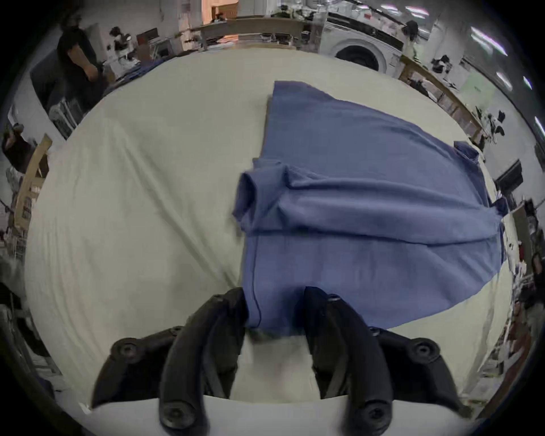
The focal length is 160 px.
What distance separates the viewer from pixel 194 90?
20.7 centimetres

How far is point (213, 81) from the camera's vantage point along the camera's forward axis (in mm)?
222

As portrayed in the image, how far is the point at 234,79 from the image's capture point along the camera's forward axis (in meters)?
0.226

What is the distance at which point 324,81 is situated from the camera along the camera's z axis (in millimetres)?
245
